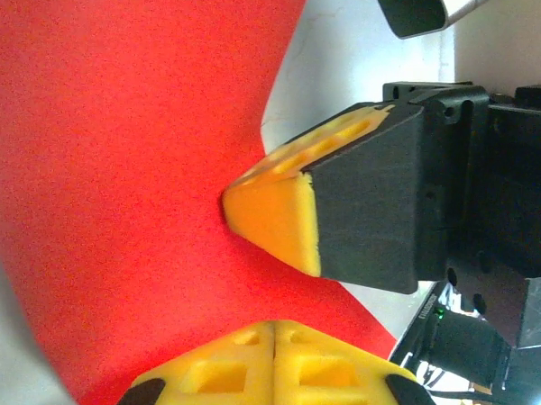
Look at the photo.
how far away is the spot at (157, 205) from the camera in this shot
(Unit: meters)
0.109

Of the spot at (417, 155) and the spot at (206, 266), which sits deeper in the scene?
spot at (206, 266)

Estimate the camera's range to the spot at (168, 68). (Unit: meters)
0.105

